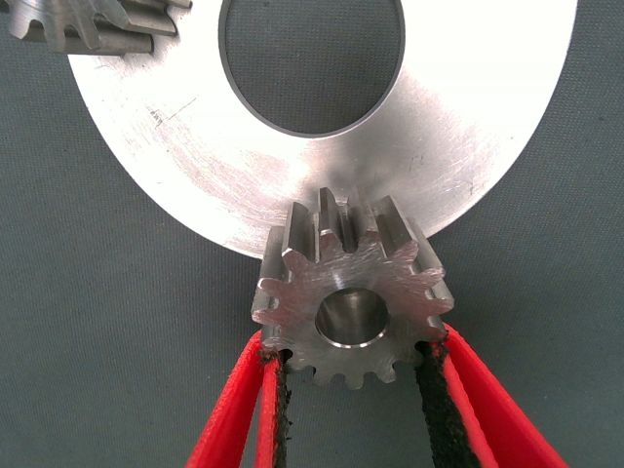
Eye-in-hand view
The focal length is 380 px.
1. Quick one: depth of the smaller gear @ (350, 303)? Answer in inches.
3.3 in
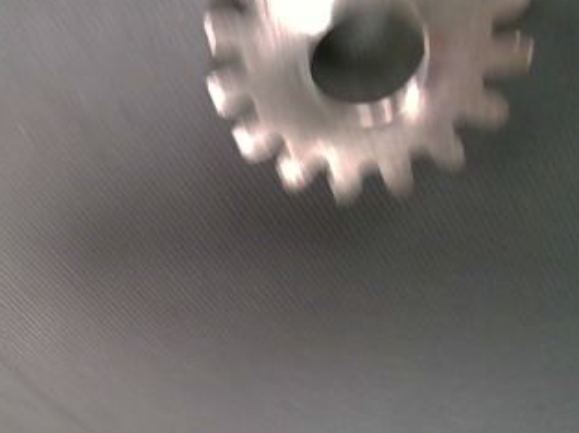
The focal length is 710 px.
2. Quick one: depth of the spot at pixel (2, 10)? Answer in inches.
4.3 in
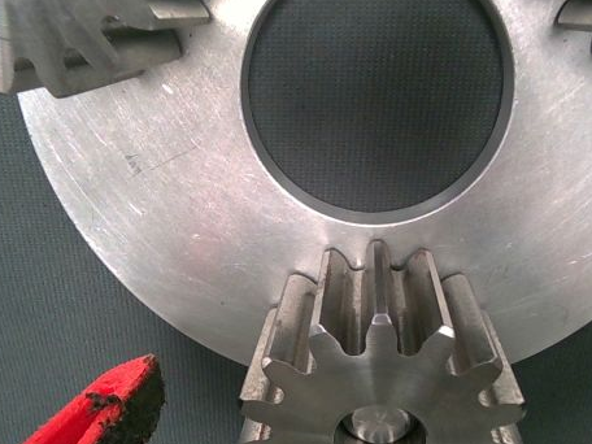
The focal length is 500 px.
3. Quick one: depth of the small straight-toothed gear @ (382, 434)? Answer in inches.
3.6 in
